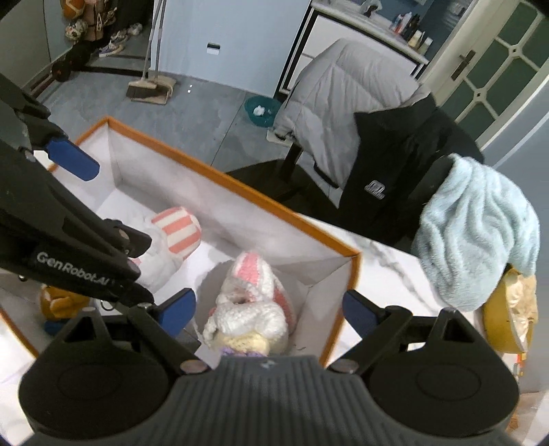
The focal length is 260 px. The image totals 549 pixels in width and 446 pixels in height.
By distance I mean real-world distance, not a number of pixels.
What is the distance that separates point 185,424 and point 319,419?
2.5cm

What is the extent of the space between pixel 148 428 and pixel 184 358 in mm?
27

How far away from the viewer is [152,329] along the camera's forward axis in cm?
7.2

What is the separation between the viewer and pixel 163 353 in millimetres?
60

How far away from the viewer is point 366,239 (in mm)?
357

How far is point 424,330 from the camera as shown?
0.243 ft

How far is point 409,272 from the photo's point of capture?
1.165 ft

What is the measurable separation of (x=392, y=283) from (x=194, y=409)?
355 mm

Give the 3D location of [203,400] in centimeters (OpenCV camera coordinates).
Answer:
(-1.4, 3.5, 4.2)

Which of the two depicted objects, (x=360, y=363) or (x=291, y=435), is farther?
(x=360, y=363)

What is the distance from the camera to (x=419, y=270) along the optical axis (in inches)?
14.24

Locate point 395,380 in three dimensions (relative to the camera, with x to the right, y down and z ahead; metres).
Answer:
(0.029, 0.035, 0.047)

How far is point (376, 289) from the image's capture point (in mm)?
324

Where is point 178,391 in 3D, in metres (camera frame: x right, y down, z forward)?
(-0.020, 0.035, 0.044)

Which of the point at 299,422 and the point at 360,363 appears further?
the point at 360,363

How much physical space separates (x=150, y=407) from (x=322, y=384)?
37mm

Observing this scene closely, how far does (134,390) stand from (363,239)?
0.355 metres

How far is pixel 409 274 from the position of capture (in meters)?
0.353

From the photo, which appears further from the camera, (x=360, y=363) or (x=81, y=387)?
(x=360, y=363)

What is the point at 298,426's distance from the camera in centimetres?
3.6
